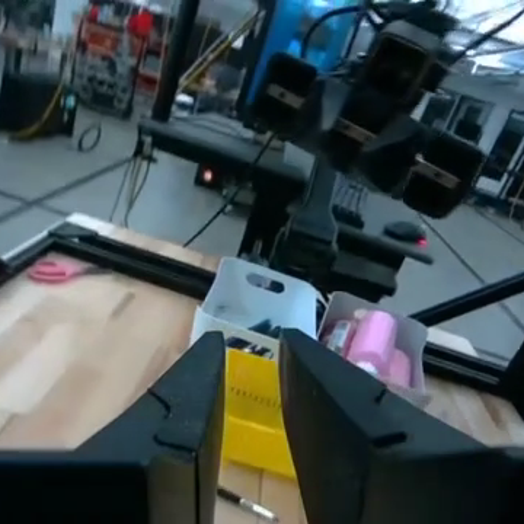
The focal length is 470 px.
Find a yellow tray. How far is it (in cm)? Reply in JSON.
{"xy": [255, 446], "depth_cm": 41.9}
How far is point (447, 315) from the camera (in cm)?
65.9
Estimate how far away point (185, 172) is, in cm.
420.0
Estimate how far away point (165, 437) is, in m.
0.060
